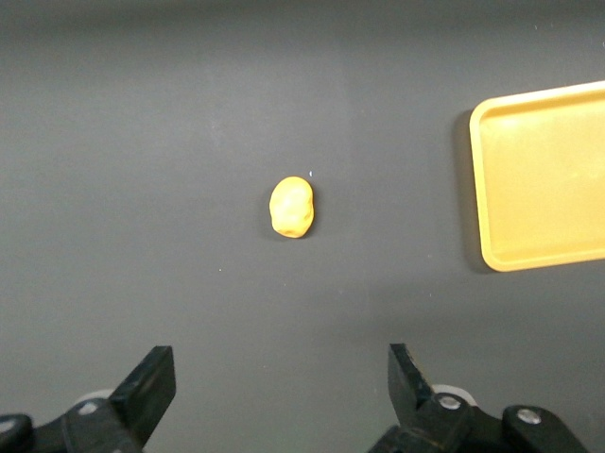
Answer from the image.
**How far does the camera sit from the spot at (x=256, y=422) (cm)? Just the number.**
63.7

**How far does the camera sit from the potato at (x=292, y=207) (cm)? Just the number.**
54.3

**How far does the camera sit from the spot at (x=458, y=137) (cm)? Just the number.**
57.2

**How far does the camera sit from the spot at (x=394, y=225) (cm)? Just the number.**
59.1

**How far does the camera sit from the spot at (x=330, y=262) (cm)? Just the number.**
60.2

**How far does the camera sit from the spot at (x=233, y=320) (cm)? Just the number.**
61.8

